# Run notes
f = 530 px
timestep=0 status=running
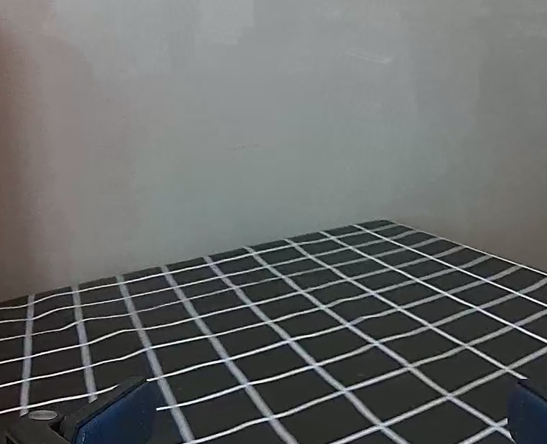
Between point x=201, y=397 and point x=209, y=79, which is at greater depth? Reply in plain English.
Of point x=201, y=397 and point x=209, y=79, the one farther from the camera is point x=209, y=79.

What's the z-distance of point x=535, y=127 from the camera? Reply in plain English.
From the lens, point x=535, y=127 is about 0.762 metres away.

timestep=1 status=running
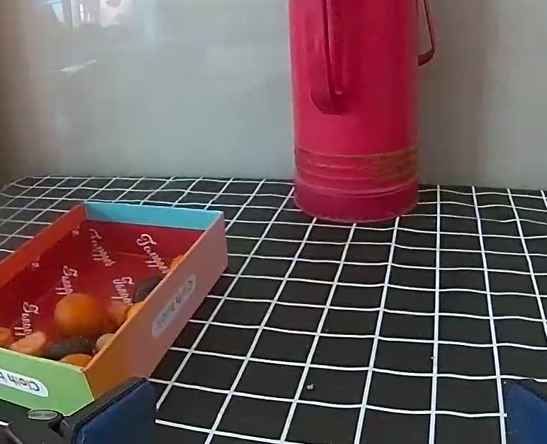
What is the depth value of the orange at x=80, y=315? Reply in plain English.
The orange at x=80, y=315 sits 0.400 metres from the camera.

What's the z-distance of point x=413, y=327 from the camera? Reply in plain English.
From the viewpoint of this photo, point x=413, y=327 is 0.407 metres away.

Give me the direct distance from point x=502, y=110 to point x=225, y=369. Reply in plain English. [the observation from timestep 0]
From point x=502, y=110 to point x=225, y=369 it is 0.597 metres.

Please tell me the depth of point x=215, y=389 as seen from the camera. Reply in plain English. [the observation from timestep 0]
The distance from the camera to point x=215, y=389 is 0.312 metres.

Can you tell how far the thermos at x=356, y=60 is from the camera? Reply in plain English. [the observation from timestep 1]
The thermos at x=356, y=60 lies at roughly 0.517 metres from the camera.

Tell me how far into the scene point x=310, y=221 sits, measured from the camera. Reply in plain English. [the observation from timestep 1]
The z-distance from the camera to point x=310, y=221 is 0.602 metres.

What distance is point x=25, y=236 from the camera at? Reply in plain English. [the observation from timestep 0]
The camera sees point x=25, y=236 at a depth of 0.501 metres.

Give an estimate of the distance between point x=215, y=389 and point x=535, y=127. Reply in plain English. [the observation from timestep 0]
The distance separating point x=215, y=389 and point x=535, y=127 is roughly 0.679 metres.

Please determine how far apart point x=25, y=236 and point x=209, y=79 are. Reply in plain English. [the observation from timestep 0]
Point x=209, y=79 lies at a distance from point x=25, y=236 of about 0.249 metres.

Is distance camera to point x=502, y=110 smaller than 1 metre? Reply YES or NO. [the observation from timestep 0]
YES

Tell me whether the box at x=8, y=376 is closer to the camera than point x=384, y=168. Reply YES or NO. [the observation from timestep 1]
YES

